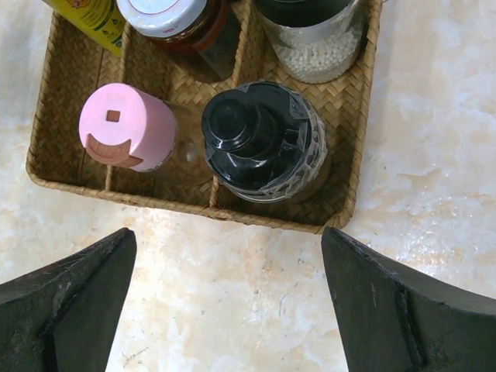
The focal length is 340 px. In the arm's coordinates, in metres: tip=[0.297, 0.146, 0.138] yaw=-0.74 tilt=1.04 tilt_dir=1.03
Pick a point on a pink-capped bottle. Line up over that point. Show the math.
Pink-capped bottle: pixel (139, 131)
Spot straight below the gripper: (279, 234)
Gap right in the picture: about -0.055 m
Gap up in the picture: about 0.056 m
Picture right, in the arm's axes = (cos(yaw), sin(yaw)) = (cos(-0.74), sin(-0.74)) = (0.738, -0.674)
Picture up, in the arm's axes = (-sin(yaw), cos(yaw)) = (0.674, 0.738)
Move = gap right * picture right + gap up * picture up = -0.055 * (0.738, -0.674) + 0.056 * (0.674, 0.738) = (-0.003, 0.078) m
New position = tip + move = (0.297, 0.146) + (-0.003, 0.078) = (0.294, 0.224) m
Distance to move = sqrt((-0.003)^2 + 0.078^2) = 0.078 m
Already lined up (within 0.02 m)? 0.078 >= 0.02, so no
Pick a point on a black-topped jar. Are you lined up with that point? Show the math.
Black-topped jar: pixel (313, 27)
Spot straight below the gripper: (279, 234)
Gap right in the picture: about 0.038 m
Gap up in the picture: about 0.113 m
Picture right, in the arm's axes = (cos(yaw), sin(yaw)) = (cos(-0.74), sin(-0.74)) = (0.738, -0.674)
Picture up, in the arm's axes = (-sin(yaw), cos(yaw)) = (0.674, 0.738)
Move = gap right * picture right + gap up * picture up = 0.038 * (0.738, -0.674) + 0.113 * (0.674, 0.738) = (0.104, 0.058) m
New position = tip + move = (0.297, 0.146) + (0.104, 0.058) = (0.401, 0.204) m
Distance to move = sqrt(0.104^2 + 0.058^2) = 0.119 m
Lined up (within 0.02 m)? 0.119 >= 0.02, so no
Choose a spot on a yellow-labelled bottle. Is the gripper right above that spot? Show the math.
Yellow-labelled bottle: pixel (94, 15)
Spot straight below the gripper: (279, 234)
Gap right in the picture: about -0.121 m
Gap up in the picture: about 0.161 m
Picture right, in the arm's axes = (cos(yaw), sin(yaw)) = (cos(-0.74), sin(-0.74)) = (0.738, -0.674)
Picture up, in the arm's axes = (-sin(yaw), cos(yaw)) = (0.674, 0.738)
Move = gap right * picture right + gap up * picture up = -0.121 * (0.738, -0.674) + 0.161 * (0.674, 0.738) = (0.019, 0.200) m
New position = tip + move = (0.297, 0.146) + (0.019, 0.200) = (0.316, 0.346) m
Distance to move = sqrt(0.019^2 + 0.200^2) = 0.201 m
Lined up (within 0.02 m)? 0.201 >= 0.02, so no
